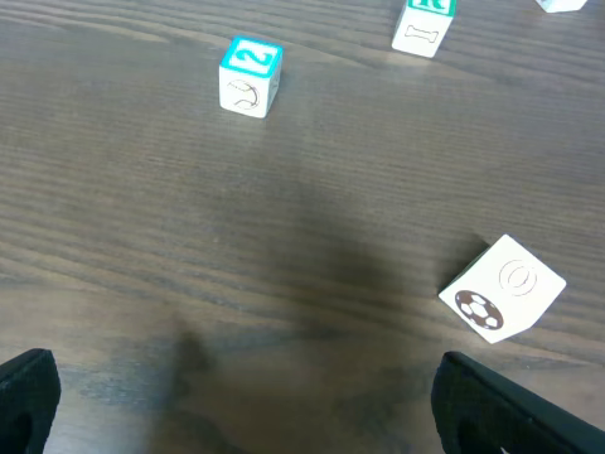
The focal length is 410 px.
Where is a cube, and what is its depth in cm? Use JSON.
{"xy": [252, 62], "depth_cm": 22.4}
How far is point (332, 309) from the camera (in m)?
0.19
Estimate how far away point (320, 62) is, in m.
0.27
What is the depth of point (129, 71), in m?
0.26
